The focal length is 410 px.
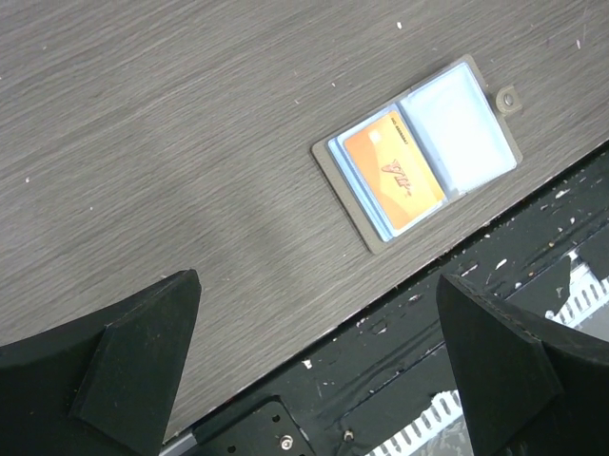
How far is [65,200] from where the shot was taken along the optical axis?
0.301 metres

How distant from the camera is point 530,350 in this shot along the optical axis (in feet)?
0.264

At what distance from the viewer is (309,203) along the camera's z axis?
0.334 m

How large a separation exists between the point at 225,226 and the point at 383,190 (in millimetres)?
129

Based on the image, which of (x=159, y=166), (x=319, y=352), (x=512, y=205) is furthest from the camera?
(x=512, y=205)

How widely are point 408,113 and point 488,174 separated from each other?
0.083 meters

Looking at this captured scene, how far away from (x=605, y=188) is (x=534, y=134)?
0.097 meters

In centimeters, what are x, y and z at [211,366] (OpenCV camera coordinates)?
(-7.2, 10.8, 32.2)

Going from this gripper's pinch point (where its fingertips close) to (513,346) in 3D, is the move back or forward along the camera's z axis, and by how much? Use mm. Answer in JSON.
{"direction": "back", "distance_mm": 61}

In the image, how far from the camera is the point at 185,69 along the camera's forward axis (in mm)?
315

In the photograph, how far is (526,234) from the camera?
1.222 feet

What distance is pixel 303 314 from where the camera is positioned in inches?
13.19

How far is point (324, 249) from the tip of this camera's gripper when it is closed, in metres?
0.188

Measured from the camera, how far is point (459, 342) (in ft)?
0.406

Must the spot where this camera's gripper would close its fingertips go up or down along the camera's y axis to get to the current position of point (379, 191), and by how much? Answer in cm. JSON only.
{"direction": "up", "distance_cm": 4.8}

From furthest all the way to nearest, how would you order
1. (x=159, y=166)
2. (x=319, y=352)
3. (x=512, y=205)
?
(x=512, y=205) > (x=319, y=352) > (x=159, y=166)

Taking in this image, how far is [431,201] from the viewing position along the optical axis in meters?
0.342

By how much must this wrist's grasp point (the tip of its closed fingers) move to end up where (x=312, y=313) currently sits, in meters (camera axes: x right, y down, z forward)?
(0.003, 0.052, 0.187)

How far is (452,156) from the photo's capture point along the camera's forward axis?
338 millimetres

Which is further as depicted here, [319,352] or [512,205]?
[512,205]

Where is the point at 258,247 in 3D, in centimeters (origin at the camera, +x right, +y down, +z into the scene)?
(-3.6, 1.5, 32.7)

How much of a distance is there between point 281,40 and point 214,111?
0.259 ft

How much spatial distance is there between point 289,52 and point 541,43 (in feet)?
0.789

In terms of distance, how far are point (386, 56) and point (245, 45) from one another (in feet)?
0.385

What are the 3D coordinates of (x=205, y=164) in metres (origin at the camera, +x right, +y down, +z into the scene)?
(-0.075, -0.048, 0.318)

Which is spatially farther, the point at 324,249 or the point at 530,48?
the point at 530,48

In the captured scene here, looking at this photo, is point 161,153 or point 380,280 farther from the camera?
point 380,280
